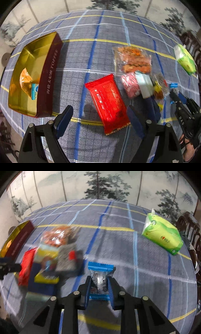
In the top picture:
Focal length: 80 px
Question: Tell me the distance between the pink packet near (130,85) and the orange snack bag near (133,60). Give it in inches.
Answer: Roughly 2.3 in.

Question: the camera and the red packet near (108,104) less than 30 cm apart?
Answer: yes

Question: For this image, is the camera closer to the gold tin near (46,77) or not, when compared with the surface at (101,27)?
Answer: yes

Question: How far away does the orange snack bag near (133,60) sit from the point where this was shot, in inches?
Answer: Looks like 6.0 in.

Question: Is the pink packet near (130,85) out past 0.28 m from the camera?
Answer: no

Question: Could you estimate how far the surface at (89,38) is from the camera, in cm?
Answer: About 21.0 cm.

